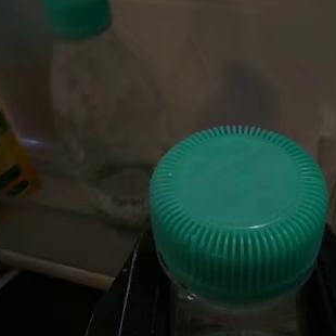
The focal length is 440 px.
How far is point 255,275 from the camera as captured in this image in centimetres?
6.6

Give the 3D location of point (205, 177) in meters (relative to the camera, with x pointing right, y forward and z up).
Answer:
(0.006, 0.072, -0.002)

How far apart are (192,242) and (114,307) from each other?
0.066ft

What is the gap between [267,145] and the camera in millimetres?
76

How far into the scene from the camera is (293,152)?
2.97 inches

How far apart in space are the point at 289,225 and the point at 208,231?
0.041 ft

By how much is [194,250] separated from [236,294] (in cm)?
1.1

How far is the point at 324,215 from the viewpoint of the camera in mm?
71

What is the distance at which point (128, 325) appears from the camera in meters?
0.07

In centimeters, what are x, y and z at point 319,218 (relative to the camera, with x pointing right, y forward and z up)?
(2.4, 6.9, -0.8)

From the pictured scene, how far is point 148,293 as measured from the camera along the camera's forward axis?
0.08m

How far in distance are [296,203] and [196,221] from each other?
0.02 meters

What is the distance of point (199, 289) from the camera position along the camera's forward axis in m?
0.07

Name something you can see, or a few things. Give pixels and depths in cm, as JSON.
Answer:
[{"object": "green cap", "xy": [238, 208], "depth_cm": 6.7}]

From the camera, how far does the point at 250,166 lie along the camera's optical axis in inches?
2.88
